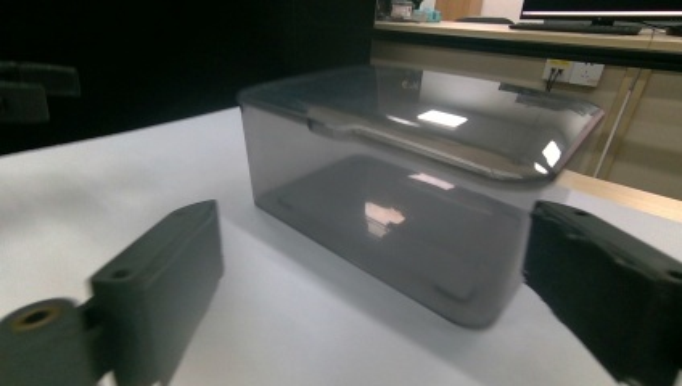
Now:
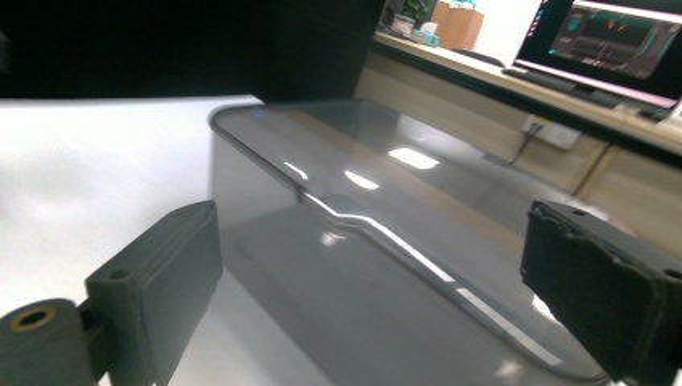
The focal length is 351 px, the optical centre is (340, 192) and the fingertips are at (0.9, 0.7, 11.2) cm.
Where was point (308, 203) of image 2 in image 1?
[319, 130]
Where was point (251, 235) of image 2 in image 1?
[292, 192]
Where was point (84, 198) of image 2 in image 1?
[154, 190]
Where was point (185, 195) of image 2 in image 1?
[232, 178]
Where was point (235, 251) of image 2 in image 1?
[280, 206]
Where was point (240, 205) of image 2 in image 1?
[276, 168]
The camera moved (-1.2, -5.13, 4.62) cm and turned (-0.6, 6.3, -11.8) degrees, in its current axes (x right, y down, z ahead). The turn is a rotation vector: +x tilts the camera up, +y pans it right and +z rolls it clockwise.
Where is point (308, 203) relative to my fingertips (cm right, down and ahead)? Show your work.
In image 1: (319, 130)
Lens distortion: small
Without the rotation = (319, 130) rotated by (0.6, -6.3, 11.8) degrees = (294, 119)
Disparity in y = 119 - 203 = -84 px
Pixels from centre = 119 - 192 = -73 px
Depth = (focal length * move down - pixels from centre * move ahead) / disparity = (351 * (-5.13) - (-73) * 4.62) / (-84) = (-1800.63 - (-337.26)) / (-84) = -1463.37 / (-84) = 17.4 cm
Right of the camera = (x - centre x) * depth / focal length = (308 - 340) * 17.4 / 351 = -1.6 cm
Down from the camera = (y - centre y) * depth / focal length = (203 - 192) * 17.4 / 351 = 0.5 cm
Offset = (right, down, depth) - fingertips = (-1.6, 0.5, 17.4) - (0.9, 0.7, 11.2) = (-2.5, -0.2, 6.2) cm
Is that point where the fingertips would close? no
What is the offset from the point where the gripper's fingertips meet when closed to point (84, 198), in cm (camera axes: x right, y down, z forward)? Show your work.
In image 1: (154, 190)
Lens distortion: small
Without the rotation = (154, 190) rotated by (0.6, -6.3, 11.8) degrees = (107, 141)
Disparity in y = 141 - 198 = -57 px
Pixels from centre = 141 - 192 = -51 px
Depth = (focal length * move down - pixels from centre * move ahead) / disparity = (351 * (-5.13) - (-51) * 4.62) / (-57) = (-1800.63 - (-235.62)) / (-57) = -1565.01 / (-57) = 27.5 cm
Right of the camera ≈ -20.3 cm
Down from the camera ≈ 0.5 cm
Offset = (right, down, depth) - fingertips = (-20.3, 0.5, 27.5) - (0.9, 0.7, 11.2) = (-21.2, -0.2, 16.3) cm
Is that point where the fingertips would close? no
